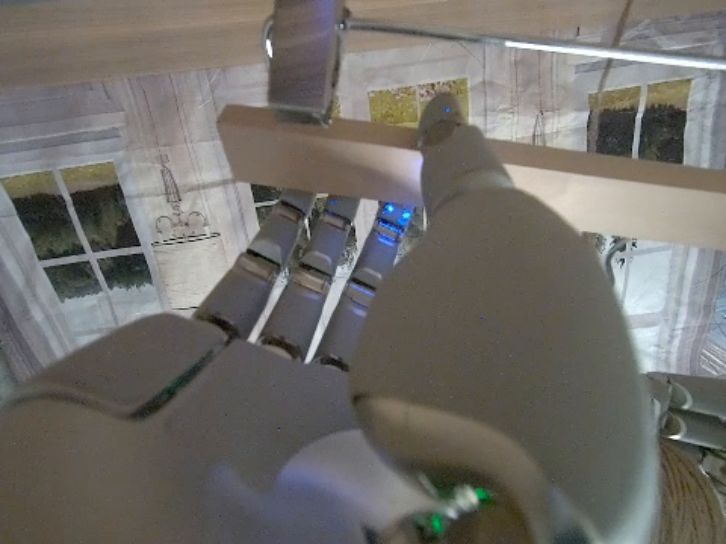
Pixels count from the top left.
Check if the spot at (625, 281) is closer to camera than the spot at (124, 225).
No.
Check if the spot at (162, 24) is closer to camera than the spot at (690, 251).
Yes.
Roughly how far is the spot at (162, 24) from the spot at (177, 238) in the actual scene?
12 inches.
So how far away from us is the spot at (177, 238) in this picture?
21 inches.
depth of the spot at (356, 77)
19 inches.
